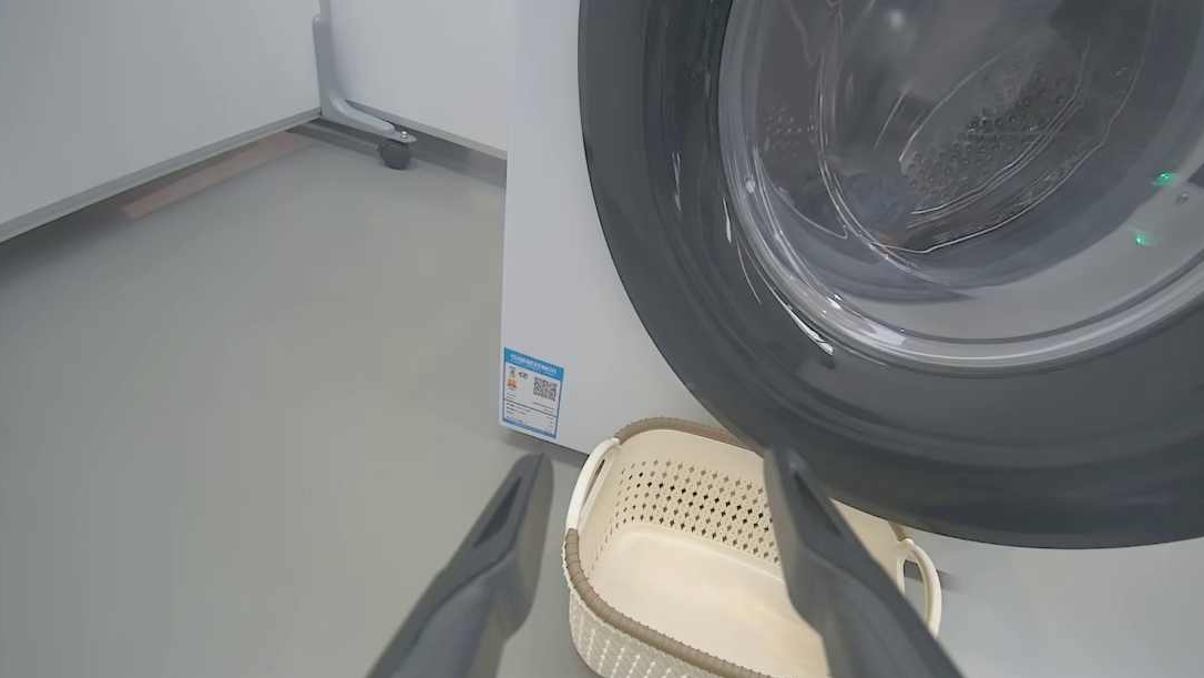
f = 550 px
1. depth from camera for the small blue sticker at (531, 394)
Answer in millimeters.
532mm
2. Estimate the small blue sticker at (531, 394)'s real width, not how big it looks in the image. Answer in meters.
0.060m
